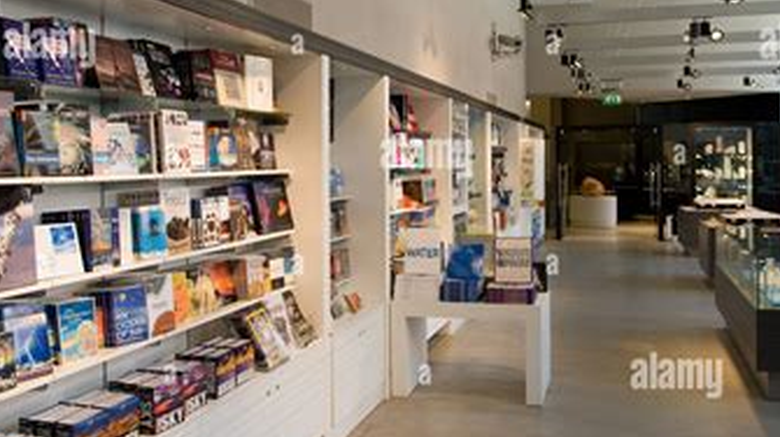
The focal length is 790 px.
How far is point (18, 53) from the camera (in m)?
2.74
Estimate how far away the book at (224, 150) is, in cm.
405.5
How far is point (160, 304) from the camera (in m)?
3.47
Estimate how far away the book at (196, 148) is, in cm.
375.2
